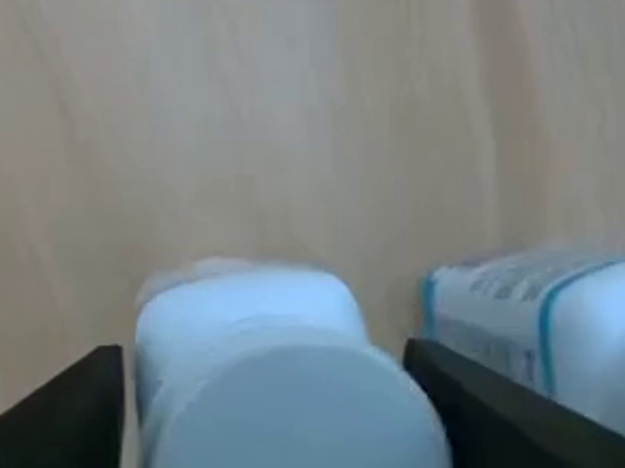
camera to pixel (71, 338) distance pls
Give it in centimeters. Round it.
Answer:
Its depth is about 16 centimeters.
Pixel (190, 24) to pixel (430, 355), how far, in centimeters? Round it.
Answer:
It comes to 10 centimeters.
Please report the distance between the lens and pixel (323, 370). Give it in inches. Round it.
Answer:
Its depth is about 3 inches.
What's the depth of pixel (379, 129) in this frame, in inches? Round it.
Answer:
About 7 inches.
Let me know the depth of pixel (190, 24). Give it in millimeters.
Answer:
Roughly 164 millimeters.
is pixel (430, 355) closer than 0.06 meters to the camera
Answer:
no
